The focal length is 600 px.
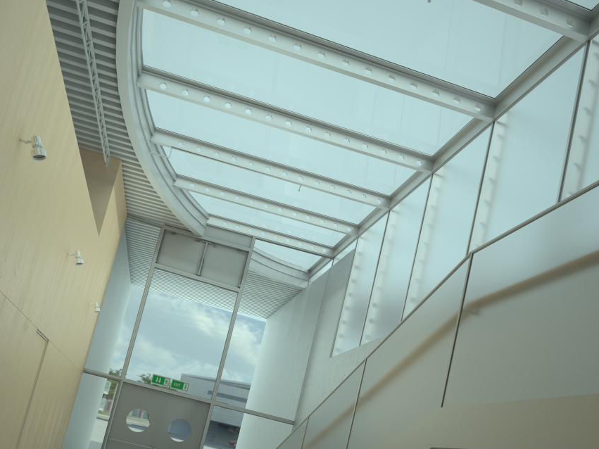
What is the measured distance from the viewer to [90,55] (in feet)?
26.9

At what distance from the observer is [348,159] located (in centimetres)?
1047

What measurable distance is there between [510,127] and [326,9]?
99.5 inches

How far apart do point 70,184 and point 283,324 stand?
7.30 meters

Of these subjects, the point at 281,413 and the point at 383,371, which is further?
the point at 281,413

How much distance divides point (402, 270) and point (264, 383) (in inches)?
202

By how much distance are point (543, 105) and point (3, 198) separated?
5.56m

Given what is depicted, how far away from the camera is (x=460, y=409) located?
317 centimetres

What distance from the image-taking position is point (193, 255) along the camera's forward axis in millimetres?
13804

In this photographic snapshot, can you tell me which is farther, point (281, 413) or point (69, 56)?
point (281, 413)

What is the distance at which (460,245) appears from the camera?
789 centimetres

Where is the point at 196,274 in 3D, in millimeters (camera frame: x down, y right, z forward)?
(1115, -2306, 13668)

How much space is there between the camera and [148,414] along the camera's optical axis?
40.6 feet

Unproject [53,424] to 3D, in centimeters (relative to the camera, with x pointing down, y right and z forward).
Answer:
(339, -430, 995)

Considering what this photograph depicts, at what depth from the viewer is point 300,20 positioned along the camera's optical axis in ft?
25.1

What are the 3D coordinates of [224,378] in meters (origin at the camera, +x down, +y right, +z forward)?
(3.34, -1.69, 13.00)

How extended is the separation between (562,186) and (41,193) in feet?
16.6

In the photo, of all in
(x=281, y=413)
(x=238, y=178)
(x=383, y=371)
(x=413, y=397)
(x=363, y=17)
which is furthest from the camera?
(x=281, y=413)

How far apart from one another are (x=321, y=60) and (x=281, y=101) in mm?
1476

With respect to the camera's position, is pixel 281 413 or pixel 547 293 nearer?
pixel 547 293

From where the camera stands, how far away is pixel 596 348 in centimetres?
238

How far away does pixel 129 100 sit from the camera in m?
8.90

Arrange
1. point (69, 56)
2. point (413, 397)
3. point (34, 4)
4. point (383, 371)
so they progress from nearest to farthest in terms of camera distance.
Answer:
point (413, 397), point (383, 371), point (34, 4), point (69, 56)
